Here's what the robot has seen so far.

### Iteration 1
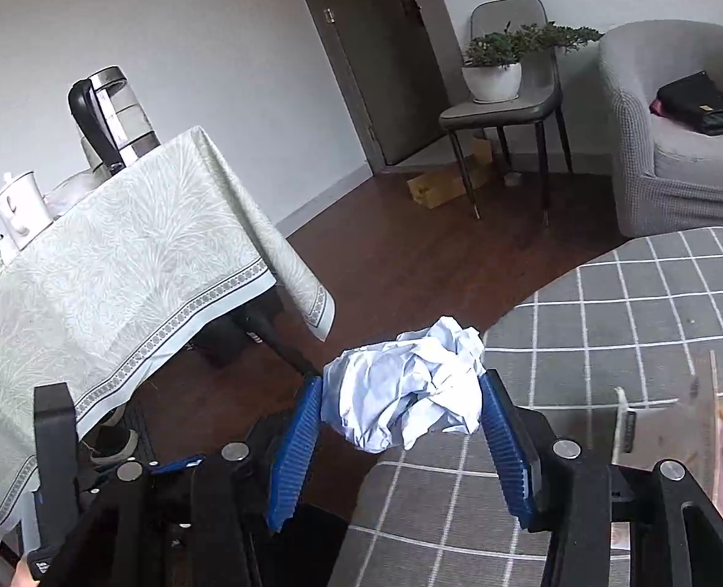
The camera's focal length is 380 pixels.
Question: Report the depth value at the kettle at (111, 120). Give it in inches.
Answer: About 19.5 inches


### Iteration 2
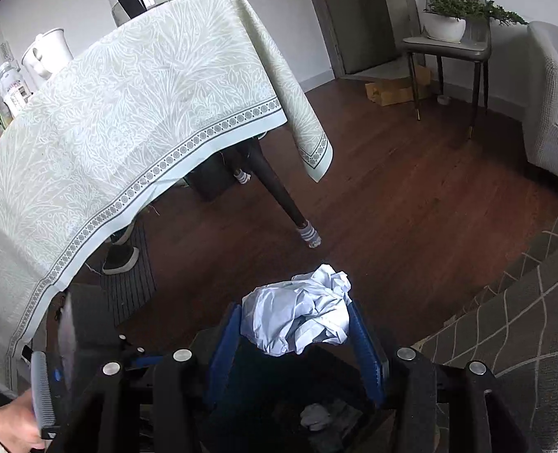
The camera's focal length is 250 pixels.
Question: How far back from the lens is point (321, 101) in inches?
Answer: About 62.3 inches


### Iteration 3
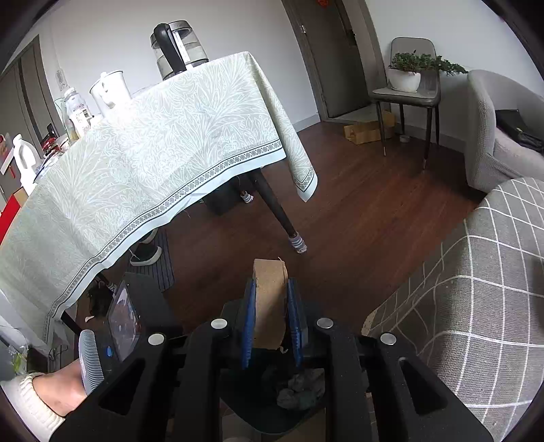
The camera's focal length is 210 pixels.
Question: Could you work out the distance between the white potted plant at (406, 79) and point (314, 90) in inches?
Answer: About 49.5 inches

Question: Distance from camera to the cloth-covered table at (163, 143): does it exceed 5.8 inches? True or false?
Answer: True

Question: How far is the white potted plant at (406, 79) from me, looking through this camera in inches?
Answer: About 30.5 inches

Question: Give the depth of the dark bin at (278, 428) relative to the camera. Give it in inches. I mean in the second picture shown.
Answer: About 16.9 inches

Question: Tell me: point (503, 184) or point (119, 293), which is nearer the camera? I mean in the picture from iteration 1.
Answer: Point (119, 293)

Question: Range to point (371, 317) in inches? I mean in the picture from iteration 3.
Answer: About 10.4 inches

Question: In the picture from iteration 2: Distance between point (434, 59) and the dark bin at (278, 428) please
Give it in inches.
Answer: About 73.5 inches

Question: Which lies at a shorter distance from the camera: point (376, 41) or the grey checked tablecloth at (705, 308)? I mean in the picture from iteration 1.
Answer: The grey checked tablecloth at (705, 308)

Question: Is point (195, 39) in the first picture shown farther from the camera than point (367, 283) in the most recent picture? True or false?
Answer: True

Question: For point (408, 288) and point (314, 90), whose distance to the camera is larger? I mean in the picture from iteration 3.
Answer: Point (314, 90)

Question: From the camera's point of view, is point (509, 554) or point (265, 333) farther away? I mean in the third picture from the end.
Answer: Point (265, 333)

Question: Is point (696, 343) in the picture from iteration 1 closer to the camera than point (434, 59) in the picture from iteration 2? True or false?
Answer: True

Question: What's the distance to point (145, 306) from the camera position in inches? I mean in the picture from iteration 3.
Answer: About 4.7 inches

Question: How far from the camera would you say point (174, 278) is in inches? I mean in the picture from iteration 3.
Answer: About 37.0 inches

